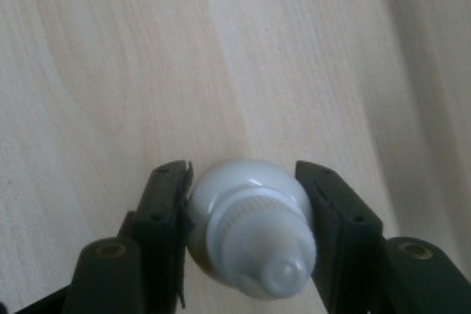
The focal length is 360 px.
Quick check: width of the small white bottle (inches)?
1.1 in

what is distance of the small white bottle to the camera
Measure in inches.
2.8 in

